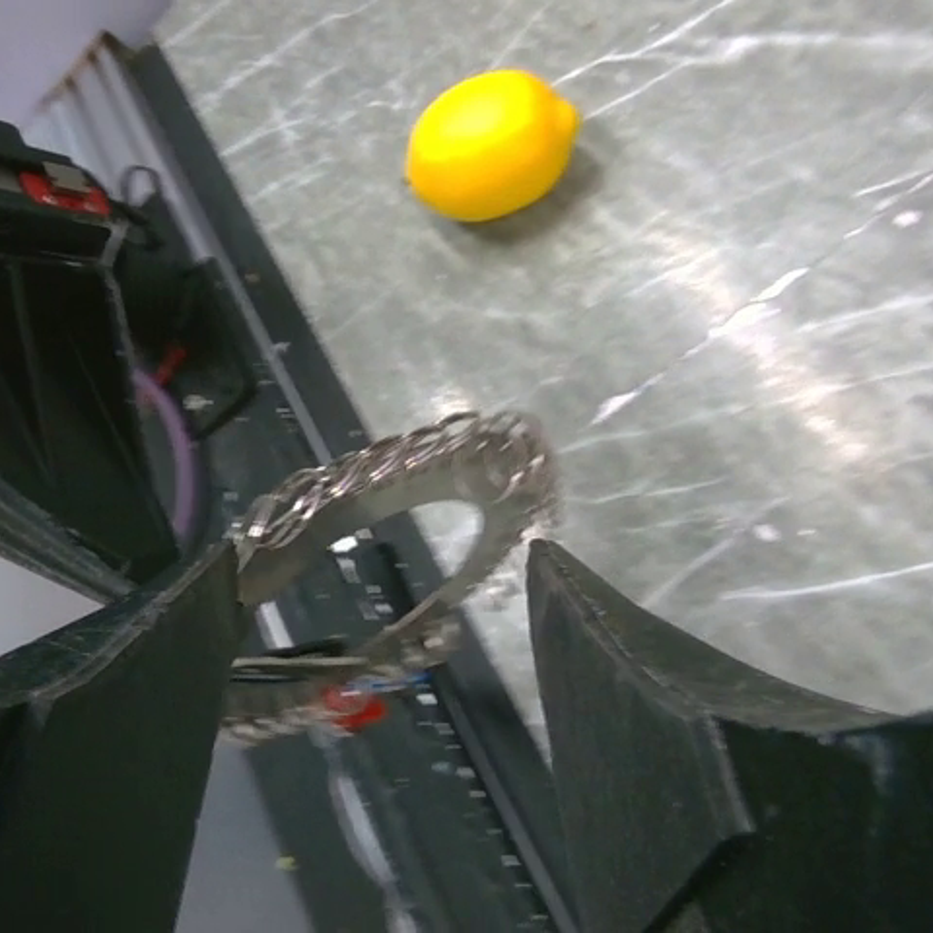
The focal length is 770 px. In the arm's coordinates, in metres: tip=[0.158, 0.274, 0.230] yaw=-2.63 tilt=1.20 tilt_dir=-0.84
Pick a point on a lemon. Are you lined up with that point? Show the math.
Lemon: at (494, 140)
Spot straight below the gripper: (650, 621)
Offset right in the picture ≈ -0.041 m
Offset up in the picture ≈ 0.219 m
Picture right, in the arm's axes = (cos(yaw), sin(yaw)) = (cos(-2.63), sin(-2.63)) = (-0.872, -0.490)
Picture up, in the arm's axes = (-sin(yaw), cos(yaw)) = (0.490, -0.872)
Move = offset right · picture right + offset up · picture up = -0.041 · (-0.872, -0.490) + 0.219 · (0.490, -0.872) = (0.143, -0.171) m
New position = tip + move = (0.158, 0.274) + (0.143, -0.171) = (0.301, 0.103) m
Length of the move = √(0.143² + (-0.171)²) = 0.223 m
Lined up (within 0.02 m)? 0.223 ≥ 0.02, so no
